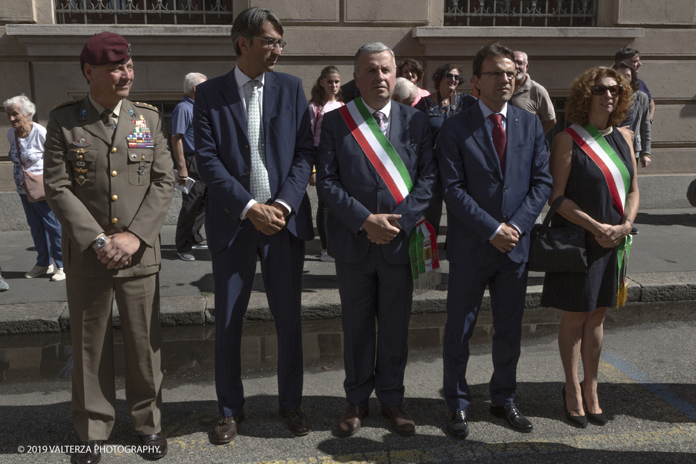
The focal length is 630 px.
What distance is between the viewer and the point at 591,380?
3498mm

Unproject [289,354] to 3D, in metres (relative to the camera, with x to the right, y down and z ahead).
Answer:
(-0.31, 0.65, 3.37)

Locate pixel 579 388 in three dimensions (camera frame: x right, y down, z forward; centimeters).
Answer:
(127, 86, 346)

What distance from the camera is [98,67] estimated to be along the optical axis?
2.97 meters

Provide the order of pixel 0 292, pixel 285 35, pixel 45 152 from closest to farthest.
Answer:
1. pixel 45 152
2. pixel 0 292
3. pixel 285 35

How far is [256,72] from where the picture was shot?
3.26m

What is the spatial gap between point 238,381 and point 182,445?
0.42m

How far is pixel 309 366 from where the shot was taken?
430 cm

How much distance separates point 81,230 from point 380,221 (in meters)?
1.42

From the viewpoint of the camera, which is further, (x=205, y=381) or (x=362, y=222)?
(x=205, y=381)

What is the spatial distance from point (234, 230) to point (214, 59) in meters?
6.04

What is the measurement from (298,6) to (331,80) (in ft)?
9.07

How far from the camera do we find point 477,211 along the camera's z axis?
3.19 metres

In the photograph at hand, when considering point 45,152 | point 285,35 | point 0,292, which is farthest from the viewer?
point 285,35

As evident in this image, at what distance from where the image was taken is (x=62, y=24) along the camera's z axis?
8.41m

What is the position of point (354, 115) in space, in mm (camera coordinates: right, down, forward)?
(35, -611, 3312)

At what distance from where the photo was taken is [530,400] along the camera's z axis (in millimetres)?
3688

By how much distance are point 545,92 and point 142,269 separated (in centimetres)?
433

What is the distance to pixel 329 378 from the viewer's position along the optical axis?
13.4 feet

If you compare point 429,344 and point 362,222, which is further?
point 429,344

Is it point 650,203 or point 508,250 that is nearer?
point 508,250

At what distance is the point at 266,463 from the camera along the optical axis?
9.96 ft

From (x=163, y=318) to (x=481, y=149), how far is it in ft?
9.98
